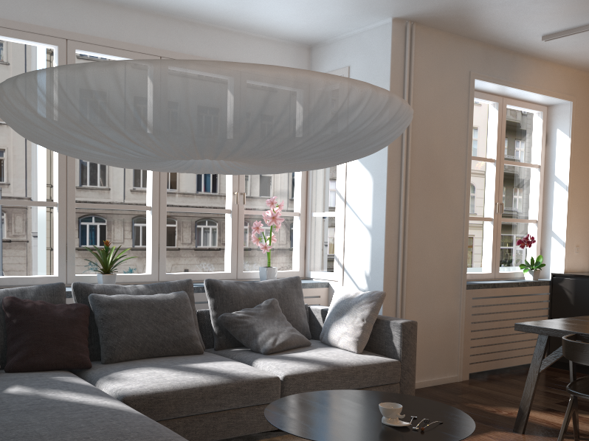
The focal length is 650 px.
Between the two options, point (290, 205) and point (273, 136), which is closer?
point (273, 136)

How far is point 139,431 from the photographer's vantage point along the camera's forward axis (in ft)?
7.97

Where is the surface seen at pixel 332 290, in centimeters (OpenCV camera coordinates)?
(31, 58, 536)

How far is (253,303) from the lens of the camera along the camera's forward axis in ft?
14.7

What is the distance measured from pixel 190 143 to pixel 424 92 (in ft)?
11.6

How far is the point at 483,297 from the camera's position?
5849 mm

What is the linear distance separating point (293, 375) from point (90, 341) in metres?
1.22

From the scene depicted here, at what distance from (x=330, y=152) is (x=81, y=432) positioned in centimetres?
138

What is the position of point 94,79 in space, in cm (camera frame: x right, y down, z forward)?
(-52, -37, 172)

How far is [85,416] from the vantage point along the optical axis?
259cm

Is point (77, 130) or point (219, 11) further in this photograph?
point (219, 11)

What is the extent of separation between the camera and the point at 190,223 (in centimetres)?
5354

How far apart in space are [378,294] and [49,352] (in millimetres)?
2112

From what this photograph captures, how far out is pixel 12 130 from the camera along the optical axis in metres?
54.0

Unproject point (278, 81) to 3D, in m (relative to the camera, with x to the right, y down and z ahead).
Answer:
(-0.04, -0.36, 1.74)

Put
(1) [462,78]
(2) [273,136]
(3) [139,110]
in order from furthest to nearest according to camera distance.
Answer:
(1) [462,78] > (2) [273,136] > (3) [139,110]

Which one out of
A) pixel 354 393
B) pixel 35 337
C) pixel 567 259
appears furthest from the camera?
pixel 567 259

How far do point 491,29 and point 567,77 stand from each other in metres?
1.55

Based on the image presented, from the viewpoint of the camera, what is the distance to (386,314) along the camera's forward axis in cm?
491

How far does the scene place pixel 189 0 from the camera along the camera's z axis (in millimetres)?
4596

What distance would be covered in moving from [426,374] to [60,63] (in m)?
3.56

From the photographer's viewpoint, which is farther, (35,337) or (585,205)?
(585,205)

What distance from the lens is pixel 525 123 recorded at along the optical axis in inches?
2046
